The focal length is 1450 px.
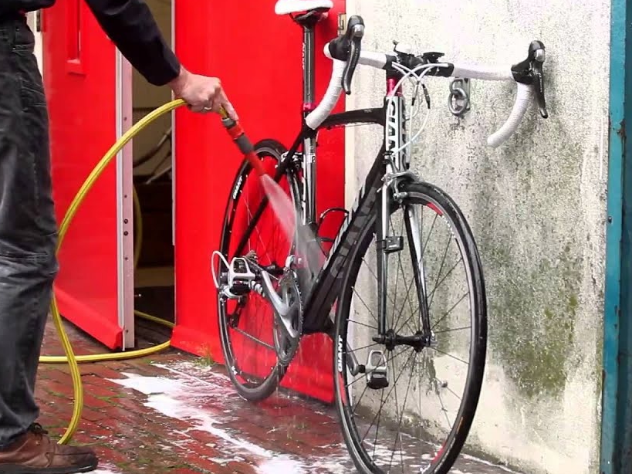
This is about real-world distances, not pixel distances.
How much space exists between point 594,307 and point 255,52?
212 cm

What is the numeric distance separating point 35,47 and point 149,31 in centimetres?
360

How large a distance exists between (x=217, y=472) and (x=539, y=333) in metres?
1.13

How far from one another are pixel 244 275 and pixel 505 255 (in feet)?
4.07

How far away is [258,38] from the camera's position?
585 cm

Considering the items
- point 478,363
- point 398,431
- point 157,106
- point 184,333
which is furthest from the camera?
point 157,106

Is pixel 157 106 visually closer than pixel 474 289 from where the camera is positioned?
No

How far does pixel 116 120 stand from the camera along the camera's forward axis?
652 cm

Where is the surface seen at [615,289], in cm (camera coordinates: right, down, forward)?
(87, 15, 422)

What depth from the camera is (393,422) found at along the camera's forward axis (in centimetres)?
527

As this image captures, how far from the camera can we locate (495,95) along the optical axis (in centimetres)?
465

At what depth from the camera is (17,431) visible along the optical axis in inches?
181

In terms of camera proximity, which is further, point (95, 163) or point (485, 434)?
point (95, 163)

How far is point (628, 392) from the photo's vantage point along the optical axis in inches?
168

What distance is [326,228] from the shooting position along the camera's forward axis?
542 centimetres

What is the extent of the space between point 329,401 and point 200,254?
1172 mm

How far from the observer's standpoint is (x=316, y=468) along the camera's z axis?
474 cm

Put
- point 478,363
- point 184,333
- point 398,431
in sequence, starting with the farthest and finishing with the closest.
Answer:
point 184,333
point 398,431
point 478,363

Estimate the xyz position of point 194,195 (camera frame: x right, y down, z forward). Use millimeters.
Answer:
(-536, -183, 6434)

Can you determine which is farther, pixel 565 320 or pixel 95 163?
pixel 95 163

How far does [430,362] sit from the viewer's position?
504cm

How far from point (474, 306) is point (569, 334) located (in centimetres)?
43

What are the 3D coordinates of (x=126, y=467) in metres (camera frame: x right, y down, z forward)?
(-0.62, 0.75, 4.74)
